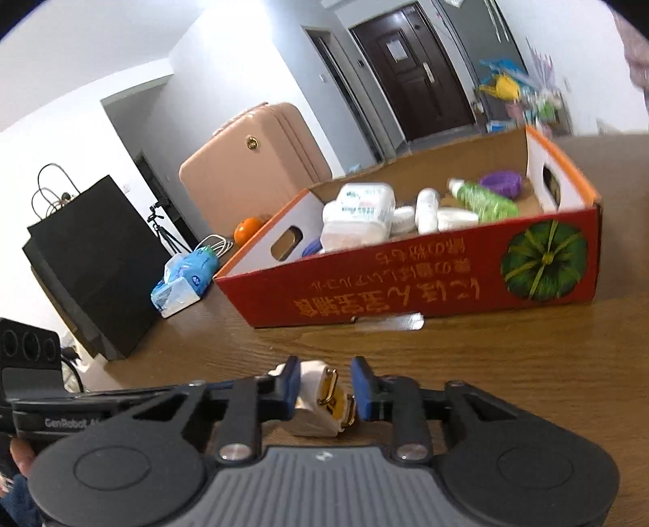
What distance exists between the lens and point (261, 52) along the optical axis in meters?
2.060

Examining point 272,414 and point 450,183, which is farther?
point 450,183

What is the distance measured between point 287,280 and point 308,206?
0.668 ft

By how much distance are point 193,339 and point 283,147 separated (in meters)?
0.357

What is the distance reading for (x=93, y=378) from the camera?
1.594 feet

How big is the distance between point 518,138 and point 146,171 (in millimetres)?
4838

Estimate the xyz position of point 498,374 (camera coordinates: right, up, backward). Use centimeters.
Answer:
(9.6, -4.6, -14.5)

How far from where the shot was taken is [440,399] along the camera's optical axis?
0.085 metres

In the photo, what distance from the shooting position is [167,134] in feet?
10.209

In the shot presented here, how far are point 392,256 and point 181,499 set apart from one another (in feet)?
0.545

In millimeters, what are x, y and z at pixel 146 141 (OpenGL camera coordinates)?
(-2547, 2143, -3312)

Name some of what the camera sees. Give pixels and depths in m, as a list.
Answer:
- white adapter (316, 409): 0.133 m
- green bottle (482, 199): 0.242 m
- pink suitcase (260, 162): 0.505 m
- red cardboard box (406, 284): 0.191 m
- tissue pack (182, 279): 0.460 m
- black bag (90, 259): 0.437 m

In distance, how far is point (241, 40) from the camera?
2.008 meters

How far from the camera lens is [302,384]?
0.138 metres

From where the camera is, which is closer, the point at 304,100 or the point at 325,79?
the point at 304,100

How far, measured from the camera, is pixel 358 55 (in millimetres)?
3310

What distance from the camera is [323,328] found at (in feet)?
0.847

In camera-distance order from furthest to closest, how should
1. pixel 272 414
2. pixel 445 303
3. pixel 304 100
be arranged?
pixel 304 100, pixel 445 303, pixel 272 414
